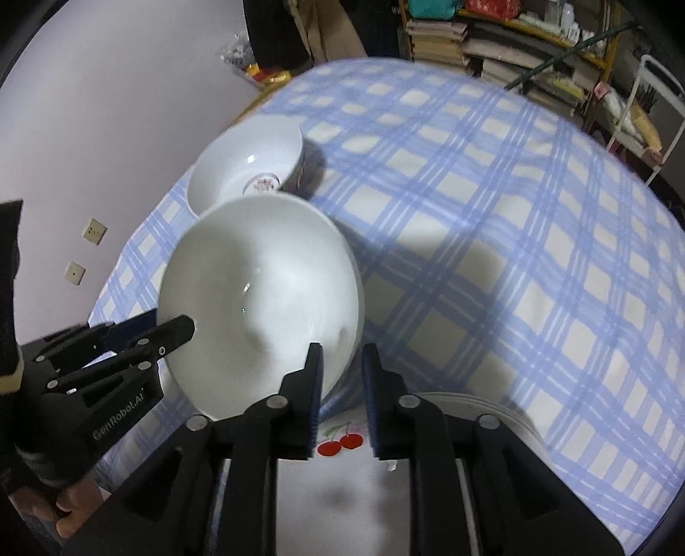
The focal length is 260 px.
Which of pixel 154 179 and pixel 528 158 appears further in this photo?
pixel 154 179

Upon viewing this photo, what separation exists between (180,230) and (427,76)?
0.37 m

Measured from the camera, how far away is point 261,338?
0.17m

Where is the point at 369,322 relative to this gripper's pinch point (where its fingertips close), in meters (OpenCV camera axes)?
(0.017, -0.011, 0.045)

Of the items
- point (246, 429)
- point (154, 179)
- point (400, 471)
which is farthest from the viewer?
point (154, 179)

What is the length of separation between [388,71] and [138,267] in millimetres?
438

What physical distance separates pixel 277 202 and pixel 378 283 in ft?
0.28

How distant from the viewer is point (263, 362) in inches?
6.42

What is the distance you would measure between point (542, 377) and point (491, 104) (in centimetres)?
28.7

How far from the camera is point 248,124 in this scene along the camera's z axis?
0.21 meters

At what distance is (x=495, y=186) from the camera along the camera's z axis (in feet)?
0.60

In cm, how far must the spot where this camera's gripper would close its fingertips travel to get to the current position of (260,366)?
6.5

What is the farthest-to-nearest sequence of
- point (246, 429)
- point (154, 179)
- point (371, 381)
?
point (154, 179) → point (371, 381) → point (246, 429)

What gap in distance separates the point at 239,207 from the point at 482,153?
0.21m

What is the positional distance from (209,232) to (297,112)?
22.1 cm

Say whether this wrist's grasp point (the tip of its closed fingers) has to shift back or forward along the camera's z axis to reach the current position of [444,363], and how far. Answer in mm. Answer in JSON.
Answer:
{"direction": "forward", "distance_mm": 23}

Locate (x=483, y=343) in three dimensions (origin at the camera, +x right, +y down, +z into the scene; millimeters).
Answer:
(91, 39, 149)

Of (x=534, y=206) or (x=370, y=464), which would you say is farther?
(x=534, y=206)

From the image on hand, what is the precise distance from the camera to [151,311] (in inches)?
6.17

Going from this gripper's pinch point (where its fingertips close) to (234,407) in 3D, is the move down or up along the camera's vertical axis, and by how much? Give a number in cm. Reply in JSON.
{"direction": "down", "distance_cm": 3.9}

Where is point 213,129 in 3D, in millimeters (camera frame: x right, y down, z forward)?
(-544, -654, 888)

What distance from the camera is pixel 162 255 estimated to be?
25.6 cm

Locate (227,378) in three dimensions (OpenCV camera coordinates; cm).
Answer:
(-7.4, 6.2, 15.3)

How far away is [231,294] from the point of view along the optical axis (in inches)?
6.90

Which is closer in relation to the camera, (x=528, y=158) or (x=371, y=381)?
(x=371, y=381)

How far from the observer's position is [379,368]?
0.10 meters

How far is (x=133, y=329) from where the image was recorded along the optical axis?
0.14 meters
